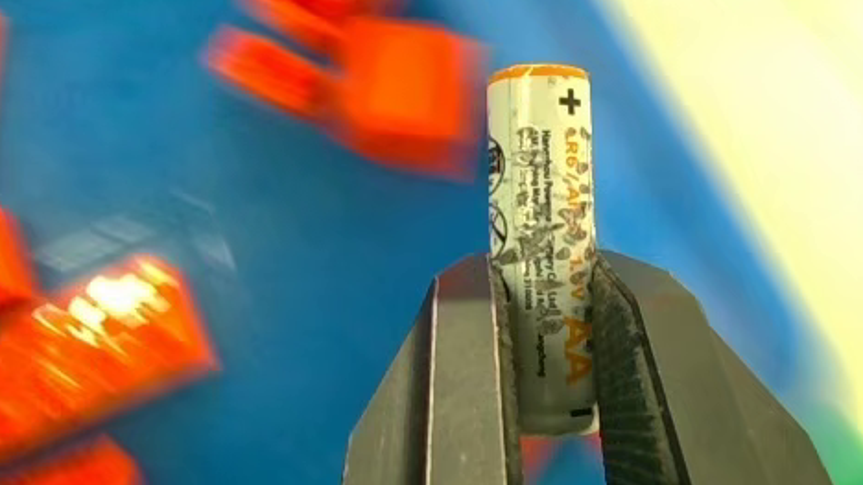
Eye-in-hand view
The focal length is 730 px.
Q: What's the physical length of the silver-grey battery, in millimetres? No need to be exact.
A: around 47 millimeters
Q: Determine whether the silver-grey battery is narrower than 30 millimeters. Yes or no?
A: yes
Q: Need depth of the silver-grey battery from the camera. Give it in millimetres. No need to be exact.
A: 92 millimeters.
